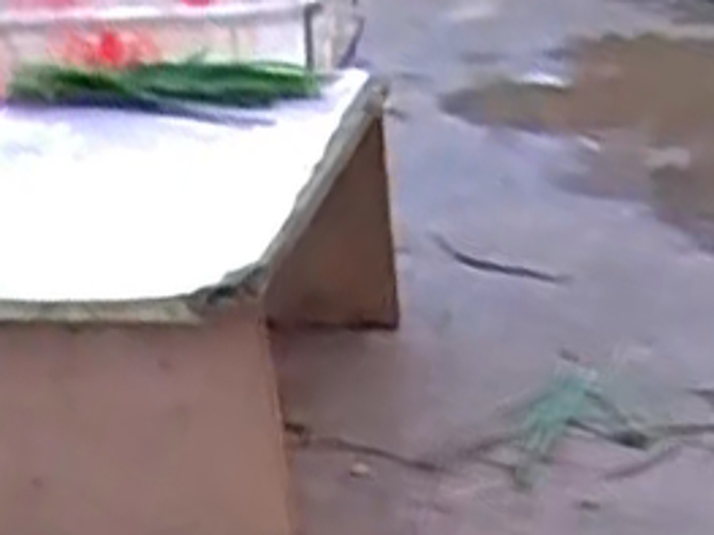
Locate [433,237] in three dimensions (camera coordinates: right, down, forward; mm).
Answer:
(98, -38, 2067)

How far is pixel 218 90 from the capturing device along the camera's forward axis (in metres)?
1.600

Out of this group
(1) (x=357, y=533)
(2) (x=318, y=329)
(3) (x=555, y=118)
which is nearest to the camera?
(1) (x=357, y=533)

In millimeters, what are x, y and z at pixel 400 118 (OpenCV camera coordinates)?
(65, -219, 2373)

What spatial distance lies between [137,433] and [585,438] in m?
0.486

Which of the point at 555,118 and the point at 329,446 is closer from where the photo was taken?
the point at 329,446

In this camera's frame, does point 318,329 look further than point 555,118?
No

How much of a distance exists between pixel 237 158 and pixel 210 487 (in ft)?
1.161

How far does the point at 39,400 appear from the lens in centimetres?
126.0

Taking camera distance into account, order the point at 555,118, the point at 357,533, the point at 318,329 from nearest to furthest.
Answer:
the point at 357,533 → the point at 318,329 → the point at 555,118

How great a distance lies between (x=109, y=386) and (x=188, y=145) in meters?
0.398

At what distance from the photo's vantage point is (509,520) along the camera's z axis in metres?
1.358

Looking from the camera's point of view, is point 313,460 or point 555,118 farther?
point 555,118

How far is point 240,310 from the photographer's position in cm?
117.9

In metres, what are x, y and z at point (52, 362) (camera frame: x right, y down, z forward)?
(-0.230, 0.073, 1.238)

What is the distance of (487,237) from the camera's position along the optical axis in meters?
2.067

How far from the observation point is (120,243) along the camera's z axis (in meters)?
1.462

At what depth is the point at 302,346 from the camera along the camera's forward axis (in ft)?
5.632

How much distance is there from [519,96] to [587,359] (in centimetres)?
112.8

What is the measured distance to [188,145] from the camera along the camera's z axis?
1.583 metres

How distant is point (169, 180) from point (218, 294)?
38.9 cm

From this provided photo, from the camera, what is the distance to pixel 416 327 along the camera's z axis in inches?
71.63

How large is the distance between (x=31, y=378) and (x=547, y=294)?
746 millimetres
